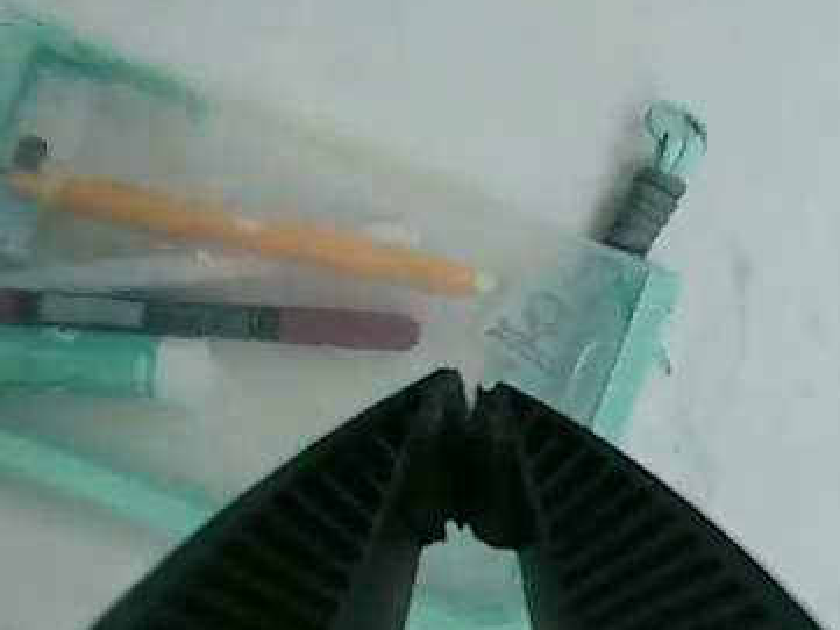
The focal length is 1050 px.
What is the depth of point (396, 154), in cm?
34.1
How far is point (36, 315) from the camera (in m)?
0.32
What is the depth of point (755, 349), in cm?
33.6
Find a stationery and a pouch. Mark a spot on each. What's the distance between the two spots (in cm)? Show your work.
Stationery: pixel (243, 235), depth: about 32.7 cm
Pouch: pixel (568, 321), depth: about 33.0 cm
Gap in the image plane: about 10.5 cm
Depth gap = 33.0 - 32.7 = 0.3 cm
Straight-line distance = sqrt(gap in the image plane^2 + depth gap^2) = sqrt(10.5^2 + 0.3^2) = 10.5 cm
